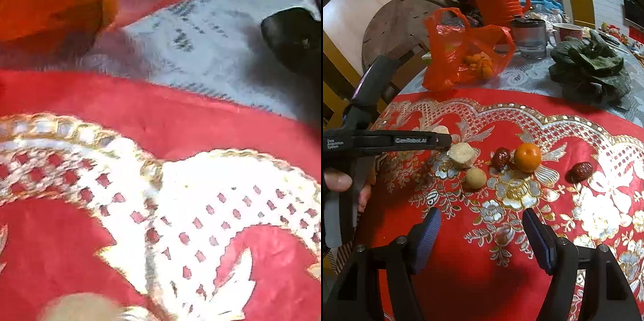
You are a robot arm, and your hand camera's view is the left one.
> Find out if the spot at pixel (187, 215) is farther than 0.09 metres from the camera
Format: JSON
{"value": true}
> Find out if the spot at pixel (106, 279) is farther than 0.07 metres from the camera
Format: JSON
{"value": true}
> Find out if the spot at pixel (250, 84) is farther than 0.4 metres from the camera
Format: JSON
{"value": false}
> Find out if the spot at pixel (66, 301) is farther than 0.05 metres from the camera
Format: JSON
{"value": true}
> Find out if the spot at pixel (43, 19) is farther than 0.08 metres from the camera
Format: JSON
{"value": true}
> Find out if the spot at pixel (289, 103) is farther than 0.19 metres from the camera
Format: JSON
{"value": true}
